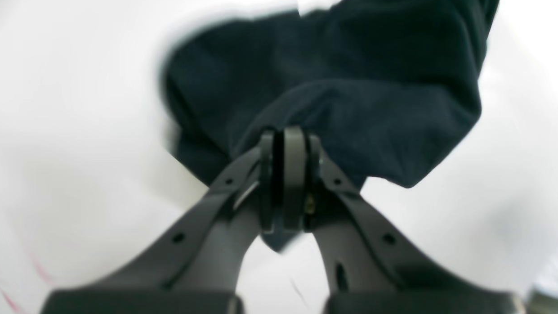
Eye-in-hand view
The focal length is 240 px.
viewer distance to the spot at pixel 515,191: 283mm.
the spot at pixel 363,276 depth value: 62mm.
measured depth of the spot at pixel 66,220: 315mm.
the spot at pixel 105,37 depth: 347mm.
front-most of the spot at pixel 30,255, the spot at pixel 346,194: The spot at pixel 346,194.
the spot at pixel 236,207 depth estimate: 81mm.
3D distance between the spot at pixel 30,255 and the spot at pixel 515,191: 607mm.
